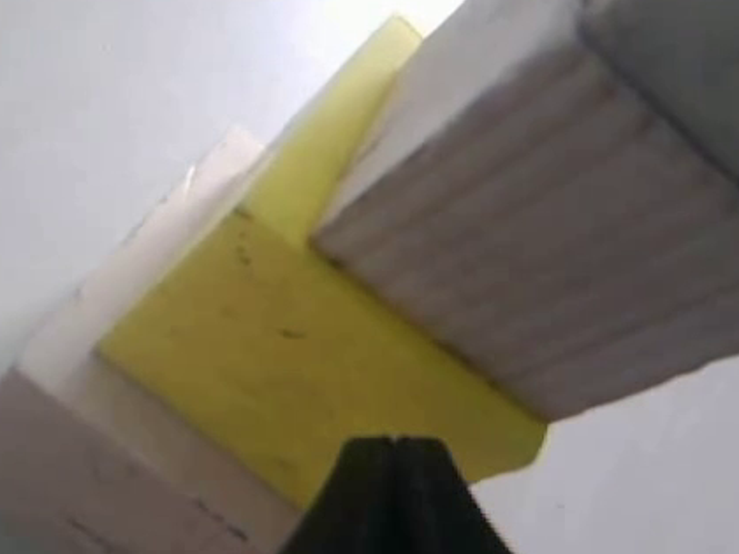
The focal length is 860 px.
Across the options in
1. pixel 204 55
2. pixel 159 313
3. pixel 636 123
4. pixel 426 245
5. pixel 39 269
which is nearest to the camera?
pixel 636 123

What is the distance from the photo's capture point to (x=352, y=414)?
0.140 metres

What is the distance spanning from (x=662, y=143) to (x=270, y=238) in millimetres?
54

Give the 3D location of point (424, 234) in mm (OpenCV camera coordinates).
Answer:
(7, -6, 113)

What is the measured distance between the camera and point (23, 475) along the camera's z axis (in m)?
0.187

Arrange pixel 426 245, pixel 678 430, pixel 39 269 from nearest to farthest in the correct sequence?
pixel 426 245 → pixel 39 269 → pixel 678 430

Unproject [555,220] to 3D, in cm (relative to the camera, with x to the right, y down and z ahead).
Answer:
(2.2, -0.7, 10.3)

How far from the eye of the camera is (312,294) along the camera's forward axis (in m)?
0.124

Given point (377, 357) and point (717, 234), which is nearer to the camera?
point (717, 234)

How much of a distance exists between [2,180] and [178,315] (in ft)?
0.439

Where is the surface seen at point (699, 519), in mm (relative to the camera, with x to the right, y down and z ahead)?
(139, 102, 363)

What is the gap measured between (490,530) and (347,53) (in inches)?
11.23

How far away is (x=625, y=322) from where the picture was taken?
0.110 metres

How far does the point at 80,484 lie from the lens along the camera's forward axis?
0.176 meters

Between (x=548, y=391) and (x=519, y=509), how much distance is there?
0.198m

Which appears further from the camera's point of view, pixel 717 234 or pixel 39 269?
pixel 39 269

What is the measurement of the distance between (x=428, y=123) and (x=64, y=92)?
195mm

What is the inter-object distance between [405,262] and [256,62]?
0.727 ft

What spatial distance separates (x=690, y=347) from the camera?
0.109 metres

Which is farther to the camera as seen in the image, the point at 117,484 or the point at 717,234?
the point at 117,484

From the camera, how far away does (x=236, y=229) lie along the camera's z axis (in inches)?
4.80

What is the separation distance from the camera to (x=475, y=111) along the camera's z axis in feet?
0.321

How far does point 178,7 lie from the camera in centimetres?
30.9
